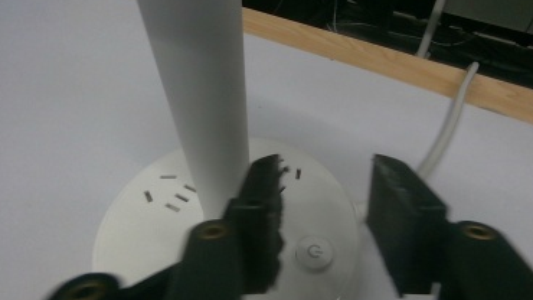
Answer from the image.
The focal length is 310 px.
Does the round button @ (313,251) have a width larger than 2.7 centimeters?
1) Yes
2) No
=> 2
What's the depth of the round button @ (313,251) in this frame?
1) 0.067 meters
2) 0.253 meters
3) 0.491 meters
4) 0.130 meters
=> 4
